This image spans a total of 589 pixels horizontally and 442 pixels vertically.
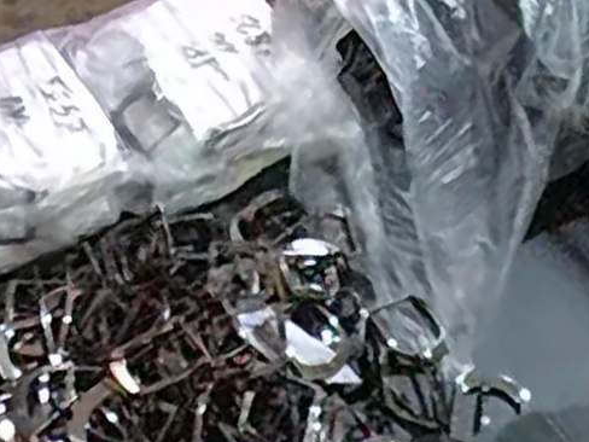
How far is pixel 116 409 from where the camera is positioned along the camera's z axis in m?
0.52

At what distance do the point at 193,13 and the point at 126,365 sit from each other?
30.1 cm

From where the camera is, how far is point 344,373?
21.88 inches

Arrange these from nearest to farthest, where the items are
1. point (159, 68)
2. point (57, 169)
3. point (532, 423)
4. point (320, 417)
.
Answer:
1. point (532, 423)
2. point (320, 417)
3. point (57, 169)
4. point (159, 68)

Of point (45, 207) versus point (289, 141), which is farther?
point (289, 141)

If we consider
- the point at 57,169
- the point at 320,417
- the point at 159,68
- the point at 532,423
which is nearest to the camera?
the point at 532,423

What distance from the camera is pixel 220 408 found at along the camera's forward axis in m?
0.53

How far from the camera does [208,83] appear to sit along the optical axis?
643 mm

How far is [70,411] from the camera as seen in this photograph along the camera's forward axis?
515 mm

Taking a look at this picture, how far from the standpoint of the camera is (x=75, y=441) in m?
0.51

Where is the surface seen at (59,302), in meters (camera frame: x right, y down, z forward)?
(-0.152, 0.053, 0.563)

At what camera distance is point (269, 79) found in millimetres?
648

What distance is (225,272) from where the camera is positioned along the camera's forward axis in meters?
0.58

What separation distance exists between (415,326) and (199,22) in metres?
0.29

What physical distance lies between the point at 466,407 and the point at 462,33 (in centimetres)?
23.9

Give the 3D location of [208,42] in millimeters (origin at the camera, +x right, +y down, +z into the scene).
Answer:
(-67, -137, 671)

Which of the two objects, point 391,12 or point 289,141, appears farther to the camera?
point 289,141

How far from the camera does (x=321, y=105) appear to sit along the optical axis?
66.5 cm

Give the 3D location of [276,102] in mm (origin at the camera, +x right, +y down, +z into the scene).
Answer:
(-13, -87, 644)

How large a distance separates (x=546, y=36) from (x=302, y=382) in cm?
26.4

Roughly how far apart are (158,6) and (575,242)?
36.2cm

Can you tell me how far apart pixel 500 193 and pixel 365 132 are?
13.6cm

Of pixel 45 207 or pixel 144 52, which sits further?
pixel 144 52
